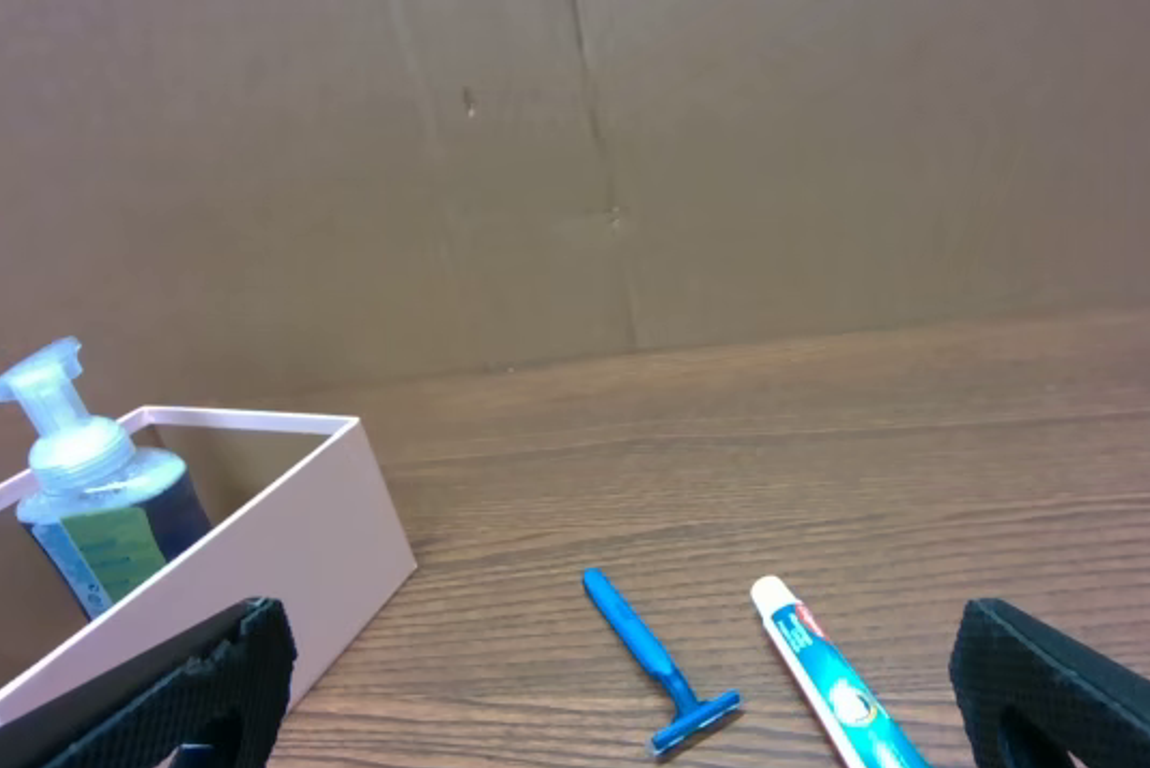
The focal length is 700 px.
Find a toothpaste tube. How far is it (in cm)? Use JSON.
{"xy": [869, 741], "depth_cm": 25.0}
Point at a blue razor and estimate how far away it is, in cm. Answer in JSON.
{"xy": [697, 713], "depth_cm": 28.3}
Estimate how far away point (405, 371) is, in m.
0.685
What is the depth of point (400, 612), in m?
0.384
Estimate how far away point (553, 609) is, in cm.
36.5
